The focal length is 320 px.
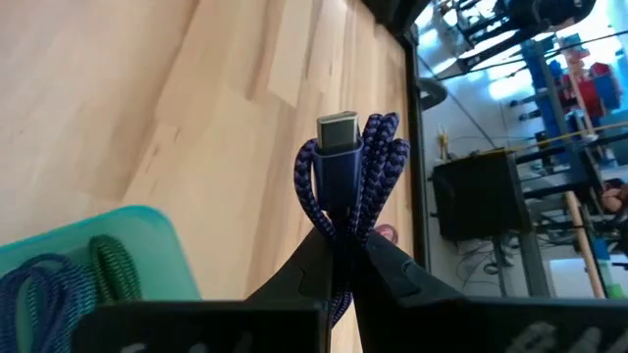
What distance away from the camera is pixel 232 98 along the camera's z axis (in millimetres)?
303

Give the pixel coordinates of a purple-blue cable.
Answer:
(349,176)

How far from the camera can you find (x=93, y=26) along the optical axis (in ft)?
0.752

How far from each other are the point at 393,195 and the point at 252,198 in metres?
0.250

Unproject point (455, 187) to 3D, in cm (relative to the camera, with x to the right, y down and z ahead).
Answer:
(108.9, 7.7, 240.6)

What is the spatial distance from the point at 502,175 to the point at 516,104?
3162 mm

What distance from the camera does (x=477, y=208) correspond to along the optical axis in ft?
7.486

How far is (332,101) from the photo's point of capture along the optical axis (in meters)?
0.419

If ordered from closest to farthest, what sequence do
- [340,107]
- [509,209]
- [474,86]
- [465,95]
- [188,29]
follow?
[188,29], [340,107], [509,209], [465,95], [474,86]

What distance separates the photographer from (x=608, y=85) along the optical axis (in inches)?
143.08

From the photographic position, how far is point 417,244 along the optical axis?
469 mm

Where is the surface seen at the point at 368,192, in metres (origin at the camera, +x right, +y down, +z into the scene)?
(0.015, 0.004, 0.088)

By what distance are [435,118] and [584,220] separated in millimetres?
1418

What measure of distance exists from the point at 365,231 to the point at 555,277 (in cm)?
346.2

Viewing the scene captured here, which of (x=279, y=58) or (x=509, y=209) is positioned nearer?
(x=279, y=58)

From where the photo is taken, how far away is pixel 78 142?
204 millimetres

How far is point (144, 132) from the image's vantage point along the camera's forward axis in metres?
0.236

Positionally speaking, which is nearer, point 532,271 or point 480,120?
point 532,271
